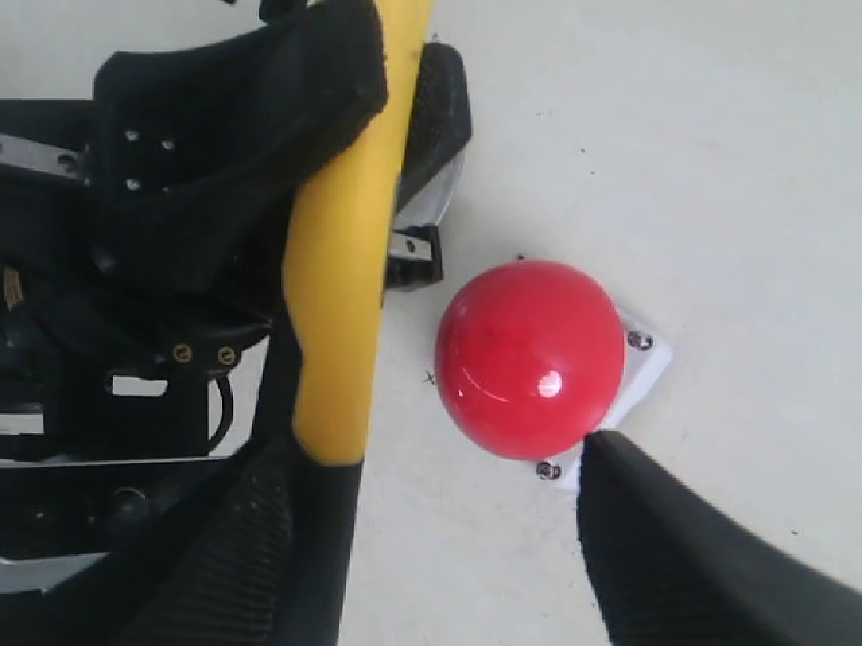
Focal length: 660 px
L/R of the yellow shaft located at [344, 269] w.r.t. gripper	left
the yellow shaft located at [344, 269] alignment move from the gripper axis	0.016 m to the left, then 0.037 m up
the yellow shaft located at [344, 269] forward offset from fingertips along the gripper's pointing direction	0.011 m
